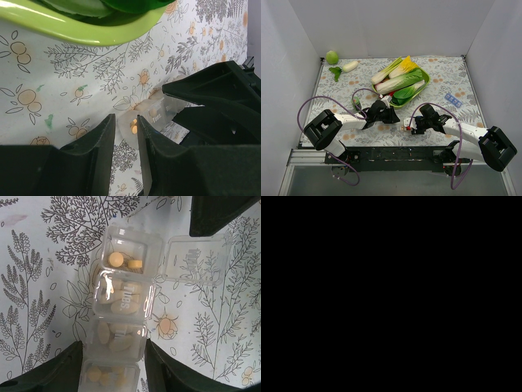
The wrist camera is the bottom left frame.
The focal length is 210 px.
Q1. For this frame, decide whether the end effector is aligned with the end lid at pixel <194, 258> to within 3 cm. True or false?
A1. false

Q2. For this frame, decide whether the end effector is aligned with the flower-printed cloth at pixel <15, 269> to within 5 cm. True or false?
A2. false

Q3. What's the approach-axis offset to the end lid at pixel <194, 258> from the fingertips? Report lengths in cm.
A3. 6.0 cm

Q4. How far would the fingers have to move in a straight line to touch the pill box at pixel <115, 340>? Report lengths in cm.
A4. 1.0 cm

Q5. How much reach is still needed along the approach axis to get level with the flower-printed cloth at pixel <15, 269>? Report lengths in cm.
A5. 3.0 cm

